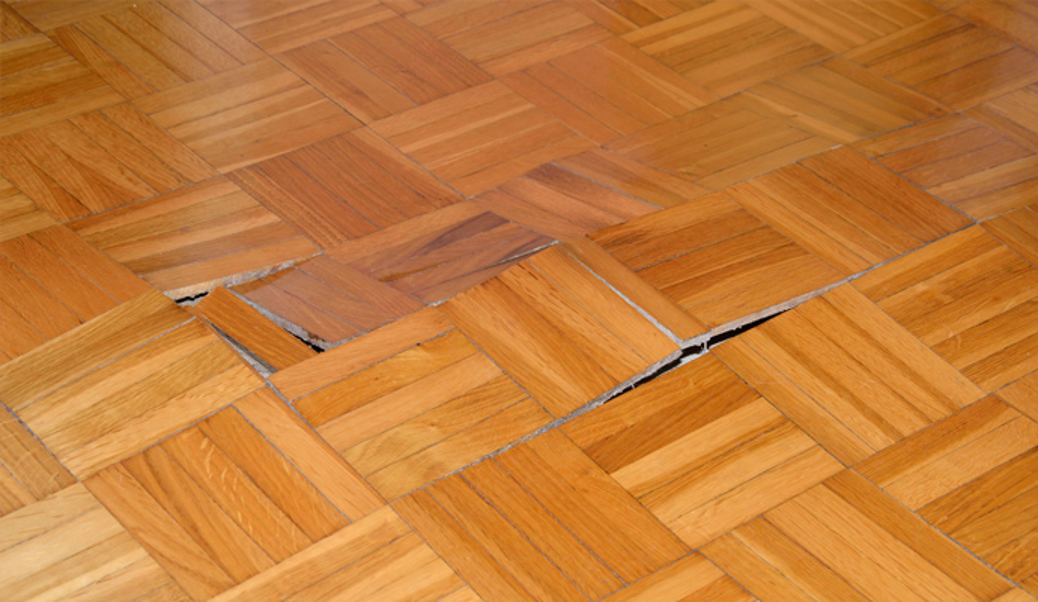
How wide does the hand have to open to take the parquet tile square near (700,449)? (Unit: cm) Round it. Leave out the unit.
11

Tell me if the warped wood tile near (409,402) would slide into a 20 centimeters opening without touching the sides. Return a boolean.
true

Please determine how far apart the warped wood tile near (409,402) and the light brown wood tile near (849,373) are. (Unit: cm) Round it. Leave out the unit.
28

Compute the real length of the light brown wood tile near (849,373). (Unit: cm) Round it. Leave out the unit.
17

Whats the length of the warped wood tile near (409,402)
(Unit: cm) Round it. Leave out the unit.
18

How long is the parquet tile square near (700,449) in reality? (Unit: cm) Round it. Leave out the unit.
17

